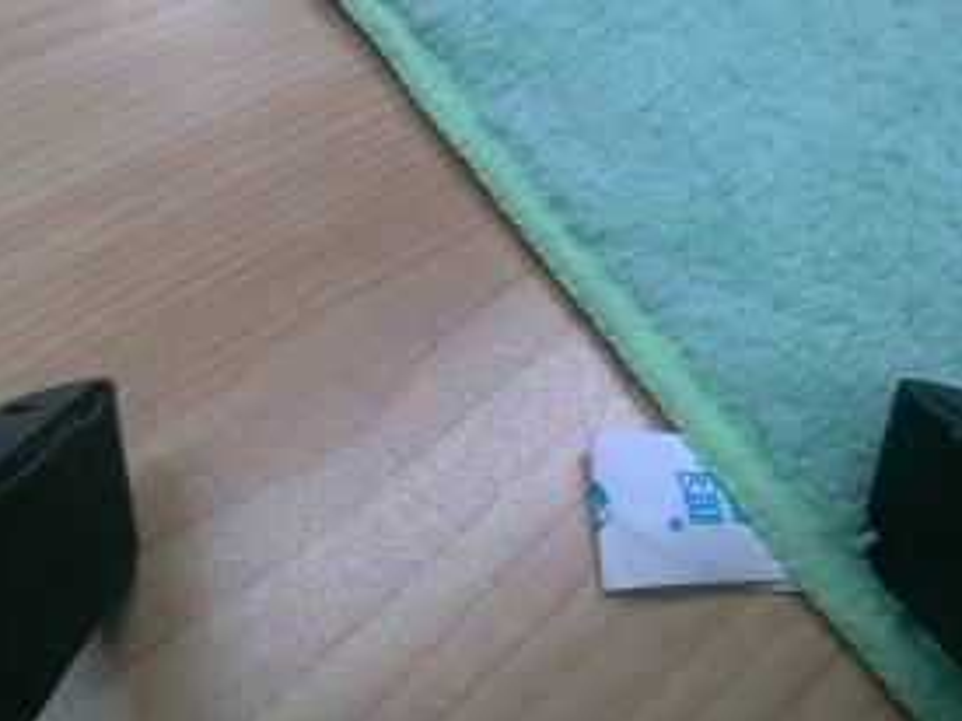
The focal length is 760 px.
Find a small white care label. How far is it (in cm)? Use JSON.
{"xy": [676, 537], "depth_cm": 9.7}
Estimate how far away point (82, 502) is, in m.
0.075
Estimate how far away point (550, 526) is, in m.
0.098
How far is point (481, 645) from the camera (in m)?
0.092
